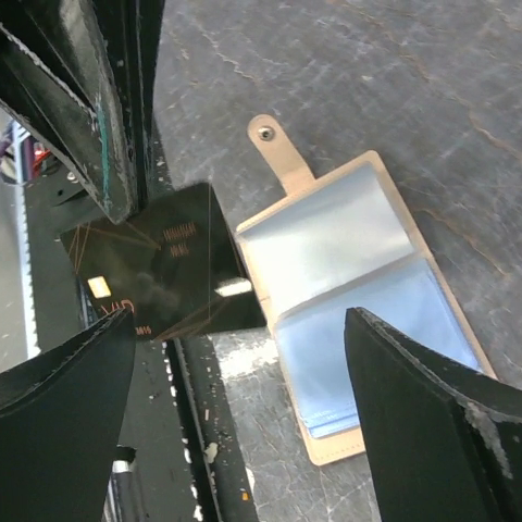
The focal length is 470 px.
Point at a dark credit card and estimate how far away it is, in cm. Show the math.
Position in the image: (158, 263)
Edges: (140, 214), (183, 336)
Size in pixels = sqrt((183 - 140)^2 + (336 - 214)^2) = 129 px
True size: about 4.8 cm
Depth = focal length * true size / size in pixels = 470 * 4.8 / 129 = 17.5 cm
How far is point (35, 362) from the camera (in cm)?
9.7
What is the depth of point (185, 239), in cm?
16.0
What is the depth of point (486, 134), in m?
0.268
